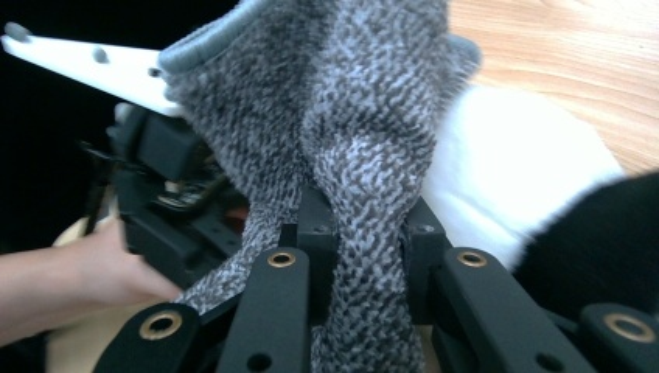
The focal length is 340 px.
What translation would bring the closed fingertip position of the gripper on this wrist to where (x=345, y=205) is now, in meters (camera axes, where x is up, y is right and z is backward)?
(0.002, -0.005, 0.032)

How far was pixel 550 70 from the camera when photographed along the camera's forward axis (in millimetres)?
283

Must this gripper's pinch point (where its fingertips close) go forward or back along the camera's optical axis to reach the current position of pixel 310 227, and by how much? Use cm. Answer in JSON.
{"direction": "back", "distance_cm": 3.4}

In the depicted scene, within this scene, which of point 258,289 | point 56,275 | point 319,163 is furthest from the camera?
point 56,275

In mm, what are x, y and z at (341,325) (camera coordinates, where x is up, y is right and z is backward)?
(-32, 3, -77)

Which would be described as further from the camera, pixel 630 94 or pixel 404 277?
pixel 630 94

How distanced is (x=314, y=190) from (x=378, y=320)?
0.125 ft

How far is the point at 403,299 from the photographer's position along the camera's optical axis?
0.252 feet

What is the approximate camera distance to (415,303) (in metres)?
0.079

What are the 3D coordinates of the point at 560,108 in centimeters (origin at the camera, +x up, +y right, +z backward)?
(6.0, 17.7, -25.7)

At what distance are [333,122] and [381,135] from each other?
0.48 inches

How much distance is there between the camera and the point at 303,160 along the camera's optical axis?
0.097 m

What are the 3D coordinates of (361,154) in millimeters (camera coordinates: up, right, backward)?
(8, 8, -81)

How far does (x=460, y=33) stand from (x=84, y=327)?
0.465 metres

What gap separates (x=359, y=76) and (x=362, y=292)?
5.1 cm

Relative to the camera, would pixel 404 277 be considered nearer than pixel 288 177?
Yes

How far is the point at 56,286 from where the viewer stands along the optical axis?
0.213 metres

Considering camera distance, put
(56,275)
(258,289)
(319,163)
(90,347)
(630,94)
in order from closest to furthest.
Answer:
(258,289) < (319,163) < (56,275) < (630,94) < (90,347)

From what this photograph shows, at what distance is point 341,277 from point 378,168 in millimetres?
27

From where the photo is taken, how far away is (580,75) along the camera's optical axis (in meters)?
0.269

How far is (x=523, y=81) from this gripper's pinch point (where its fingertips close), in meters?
0.254

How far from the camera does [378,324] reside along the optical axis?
0.076 m

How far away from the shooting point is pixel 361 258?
7.7 centimetres

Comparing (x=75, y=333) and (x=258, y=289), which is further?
(x=75, y=333)

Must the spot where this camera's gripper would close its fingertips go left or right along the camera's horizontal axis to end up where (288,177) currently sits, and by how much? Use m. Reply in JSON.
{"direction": "left", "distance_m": 0.021}

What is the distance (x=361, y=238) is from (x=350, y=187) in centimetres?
1.2

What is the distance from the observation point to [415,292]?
7.8 cm
